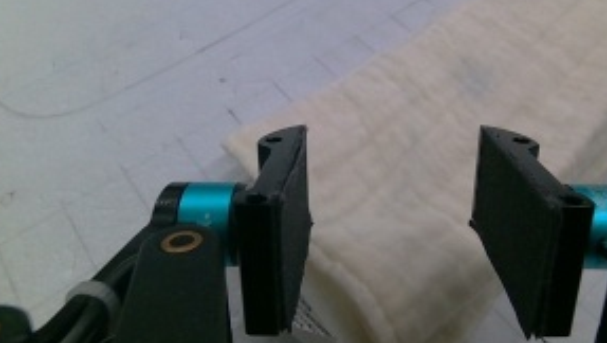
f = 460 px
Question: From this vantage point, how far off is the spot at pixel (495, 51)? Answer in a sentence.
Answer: From the lens, the spot at pixel (495, 51) is about 16.3 centimetres away.

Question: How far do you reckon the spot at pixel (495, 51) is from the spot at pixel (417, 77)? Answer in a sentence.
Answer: Going straight from the spot at pixel (495, 51) to the spot at pixel (417, 77) covers 3.3 centimetres.

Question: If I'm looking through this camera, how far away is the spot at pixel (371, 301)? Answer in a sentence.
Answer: Measured from the camera, the spot at pixel (371, 301) is 9.8 centimetres away.

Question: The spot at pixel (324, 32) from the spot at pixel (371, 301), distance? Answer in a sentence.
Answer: Measured in 3D, the distance from the spot at pixel (324, 32) to the spot at pixel (371, 301) is 11.8 centimetres.

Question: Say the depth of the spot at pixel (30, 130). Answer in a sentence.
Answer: In camera coordinates, the spot at pixel (30, 130) has a depth of 16.4 centimetres.

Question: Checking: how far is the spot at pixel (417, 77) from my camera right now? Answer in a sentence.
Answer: As far as I can tell, the spot at pixel (417, 77) is 16.0 centimetres from the camera.

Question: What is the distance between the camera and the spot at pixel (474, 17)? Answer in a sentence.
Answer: Seen from the camera, the spot at pixel (474, 17) lies at a depth of 17.3 centimetres.

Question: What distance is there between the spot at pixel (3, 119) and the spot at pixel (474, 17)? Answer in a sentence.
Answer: The estimated distance from the spot at pixel (474, 17) to the spot at pixel (3, 119) is 17.7 centimetres.

